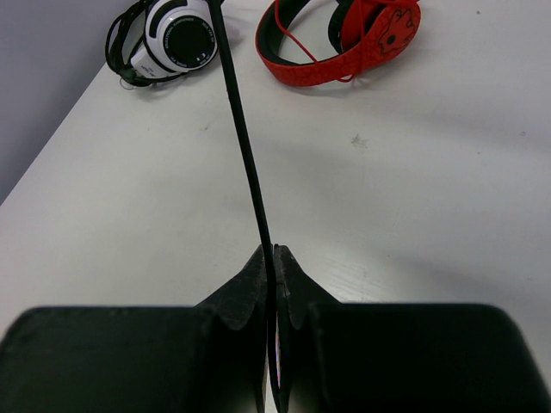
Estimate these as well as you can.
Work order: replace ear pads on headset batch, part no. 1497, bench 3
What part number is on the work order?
1497
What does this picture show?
A wrist-camera view of a dark gripper over a whitish surface, with two pairs of headphones at the top and a thin black strip crossing the frame.
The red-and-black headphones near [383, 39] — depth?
The camera is 32.6 cm from the red-and-black headphones near [383, 39].
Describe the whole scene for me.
Two pairs of headphones, one white and black and one red and black, lie near the far side of a pale, lightly marked surface. The dark gripper fingers come in from the bottom edge, and a thin black cable or strip runs down the middle of the view. The rest of the surface is mostly clear.
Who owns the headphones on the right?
Can't tell from the photo.
